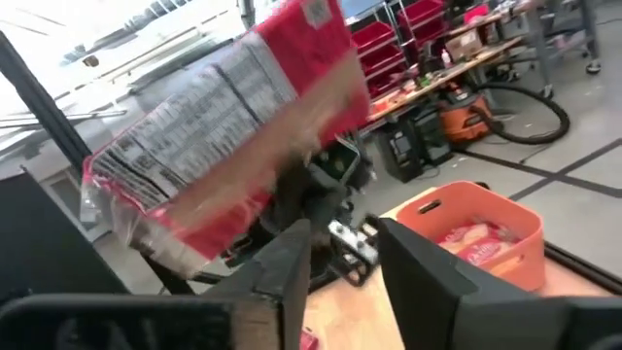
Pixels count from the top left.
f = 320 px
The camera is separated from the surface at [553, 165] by 7.2 ft.
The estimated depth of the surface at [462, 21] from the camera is 12.8 ft.
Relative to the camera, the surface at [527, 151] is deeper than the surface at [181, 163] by 7.7 ft.
